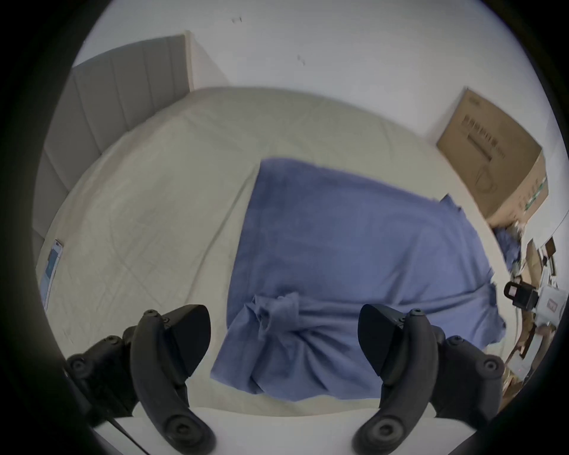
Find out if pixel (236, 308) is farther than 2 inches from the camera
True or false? True
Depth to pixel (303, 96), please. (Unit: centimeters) Pixel (303, 96) sits about 59.6 centimeters away.
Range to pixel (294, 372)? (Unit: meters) Its depth is about 0.124 meters.
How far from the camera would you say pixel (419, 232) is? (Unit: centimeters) It's roughly 24.2 centimeters from the lens.
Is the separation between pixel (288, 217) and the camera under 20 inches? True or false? True
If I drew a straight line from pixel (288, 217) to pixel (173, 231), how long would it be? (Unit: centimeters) It's about 15.4 centimeters.
